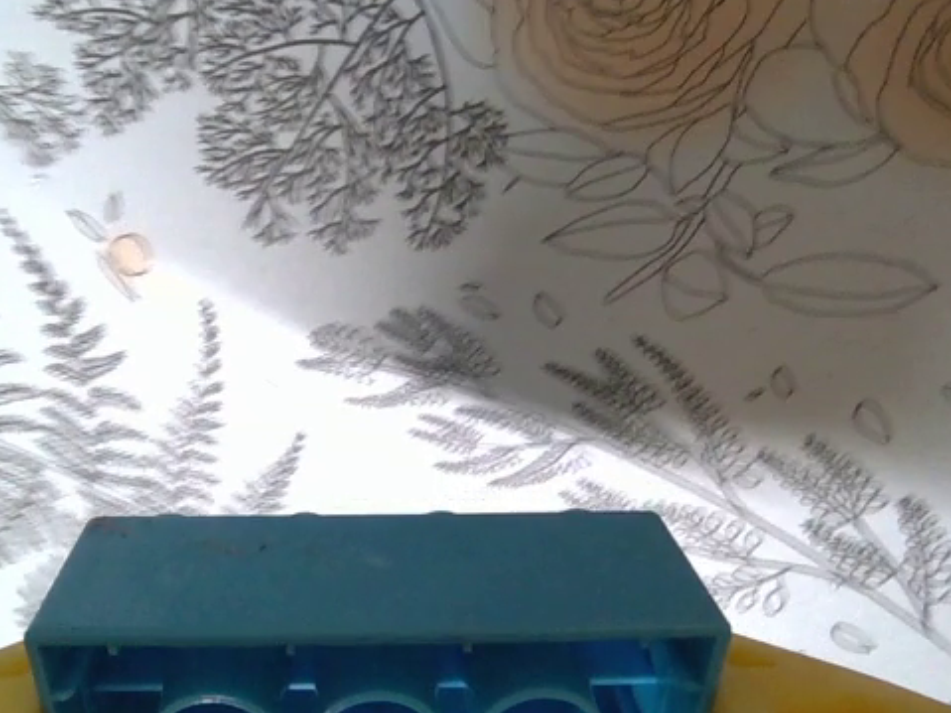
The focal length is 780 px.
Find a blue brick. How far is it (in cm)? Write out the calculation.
Pixel: (433, 680)
Edges: (36, 680), (717, 680)
Apparent size = 717 - 36 = 681 px
Actual size ≈ 6.4 cm
Distance = focal length · actual size / apparent size = 780 · 6.4 / 681 = 7.3 cm
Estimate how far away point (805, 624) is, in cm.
12.2
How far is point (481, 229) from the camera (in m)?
0.116
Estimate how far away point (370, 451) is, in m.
0.135
